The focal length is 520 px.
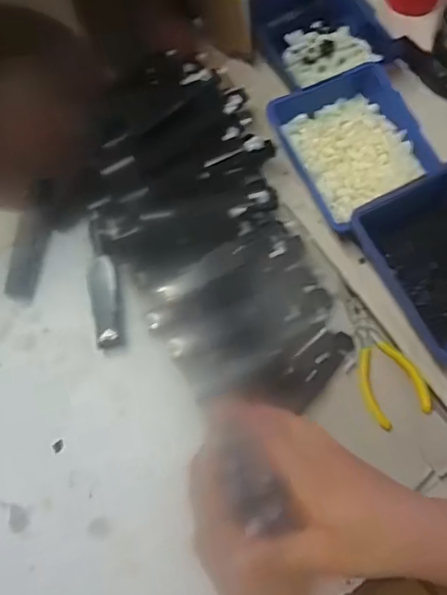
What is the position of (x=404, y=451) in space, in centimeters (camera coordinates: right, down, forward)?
(14.6, 11.9, 41.4)

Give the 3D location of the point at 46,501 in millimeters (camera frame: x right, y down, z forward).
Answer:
(-135, 155, 434)

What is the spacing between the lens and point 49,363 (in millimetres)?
476

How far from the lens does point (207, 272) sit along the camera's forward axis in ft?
1.43

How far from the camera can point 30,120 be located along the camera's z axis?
1.623 ft

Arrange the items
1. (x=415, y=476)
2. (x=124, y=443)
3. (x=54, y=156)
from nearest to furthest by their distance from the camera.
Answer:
(x=415, y=476) → (x=124, y=443) → (x=54, y=156)

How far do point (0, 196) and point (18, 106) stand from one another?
0.09m

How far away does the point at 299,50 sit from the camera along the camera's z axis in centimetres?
53.5

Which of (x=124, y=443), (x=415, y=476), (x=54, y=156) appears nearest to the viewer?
(x=415, y=476)

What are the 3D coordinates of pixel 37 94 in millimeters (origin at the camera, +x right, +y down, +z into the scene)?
(-175, -197, 491)

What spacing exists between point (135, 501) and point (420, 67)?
0.50 m

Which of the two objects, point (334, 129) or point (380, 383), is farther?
point (334, 129)

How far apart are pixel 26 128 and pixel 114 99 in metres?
0.09

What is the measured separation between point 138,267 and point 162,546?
0.766 ft

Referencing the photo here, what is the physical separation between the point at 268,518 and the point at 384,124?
35.1 cm

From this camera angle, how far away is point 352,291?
0.45m

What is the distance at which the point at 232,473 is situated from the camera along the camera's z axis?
31.9 cm

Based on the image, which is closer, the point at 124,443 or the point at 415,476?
the point at 415,476

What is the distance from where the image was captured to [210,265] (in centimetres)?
43.8

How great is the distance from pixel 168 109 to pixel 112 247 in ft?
0.46

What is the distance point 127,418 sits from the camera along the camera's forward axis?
0.46 meters

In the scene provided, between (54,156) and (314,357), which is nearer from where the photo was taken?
(314,357)

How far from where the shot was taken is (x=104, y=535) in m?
0.43
